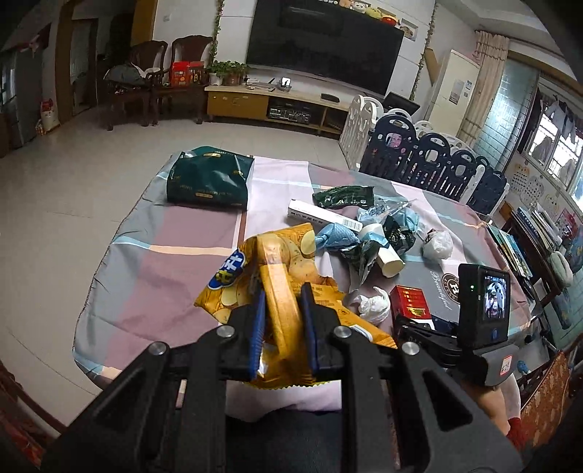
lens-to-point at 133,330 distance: 21 cm
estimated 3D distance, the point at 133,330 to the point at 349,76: 282 cm
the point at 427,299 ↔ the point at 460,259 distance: 22 cm
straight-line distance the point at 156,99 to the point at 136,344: 251 cm
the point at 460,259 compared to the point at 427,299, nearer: the point at 427,299
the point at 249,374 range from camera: 6 cm
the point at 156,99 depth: 179 cm
